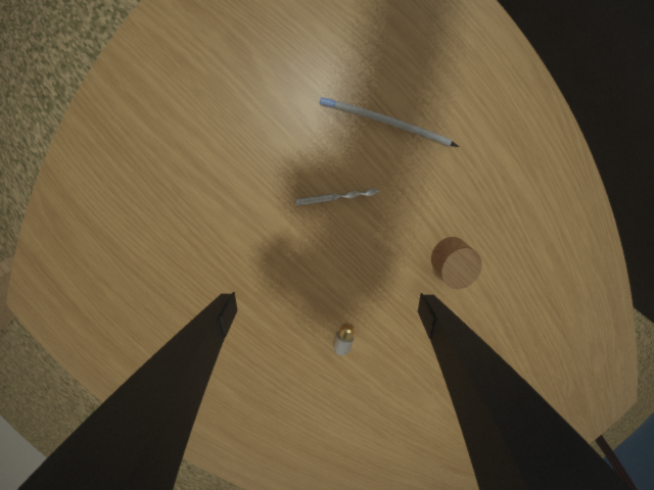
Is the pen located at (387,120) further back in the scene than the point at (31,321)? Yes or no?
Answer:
no
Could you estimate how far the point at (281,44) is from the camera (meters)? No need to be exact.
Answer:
0.24
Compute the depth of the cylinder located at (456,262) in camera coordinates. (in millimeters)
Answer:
277
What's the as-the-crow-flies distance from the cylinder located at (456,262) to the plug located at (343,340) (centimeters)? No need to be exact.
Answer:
15
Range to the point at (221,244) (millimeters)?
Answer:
305
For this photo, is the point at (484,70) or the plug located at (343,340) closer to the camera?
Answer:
point at (484,70)
